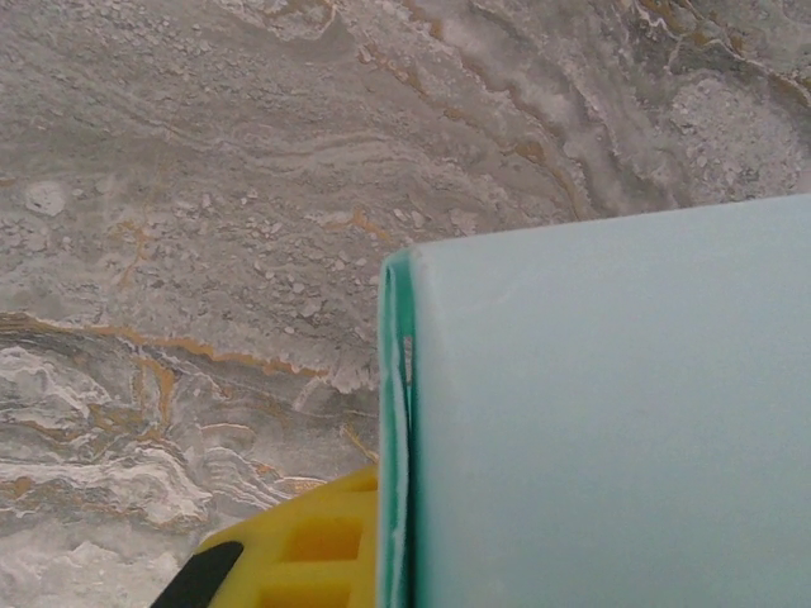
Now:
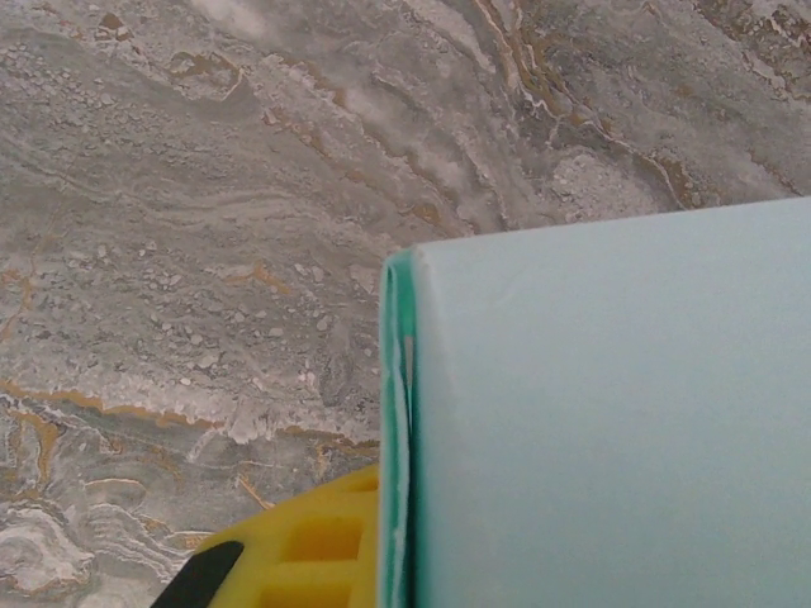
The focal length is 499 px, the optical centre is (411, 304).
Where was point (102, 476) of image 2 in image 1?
[215, 421]
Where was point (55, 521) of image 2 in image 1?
[176, 461]
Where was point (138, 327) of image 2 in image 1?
[243, 276]
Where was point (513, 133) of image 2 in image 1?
[627, 58]
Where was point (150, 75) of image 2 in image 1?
[244, 17]
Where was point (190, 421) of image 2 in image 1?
[295, 369]
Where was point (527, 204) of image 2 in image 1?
[642, 138]
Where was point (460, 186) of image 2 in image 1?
[567, 121]
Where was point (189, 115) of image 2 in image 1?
[284, 57]
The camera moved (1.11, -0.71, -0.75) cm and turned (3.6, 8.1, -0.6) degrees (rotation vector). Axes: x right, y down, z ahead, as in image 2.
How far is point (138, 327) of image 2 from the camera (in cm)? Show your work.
Same point in image 1: (243, 276)
Lens distortion: small
Corrected for the turn = (243, 276) rotated by (-3.6, -8.1, 0.6) degrees = (160, 304)
Shift in y = 304 - 327 = -23 px
Pixels from centre = 304 - 304 = 0 px
Depth = (focal length * move down - pixels from centre * move ahead) / shift = (499 * (-0.71) - 0 * (-0.75)) / (-23) = (-354.29 - 0) / (-23) = -354.29 / (-23) = 15.4 cm
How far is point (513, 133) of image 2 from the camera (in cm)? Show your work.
Same point in image 1: (627, 58)
Lens distortion: small
Corrected for the turn = (627, 58) rotated by (-3.6, -8.1, 0.6) degrees = (545, 108)
Shift in x = 545 - 513 = 32 px
Pixels from centre = 545 - 411 = 134 px
Depth = (focal length * move right - pixels from centre * move ahead) / shift = (499 * 1.11 - 134 * (-0.75)) / 32 = (553.89 - (-100.5)) / 32 = 654.39 / 32 = 20.4 cm
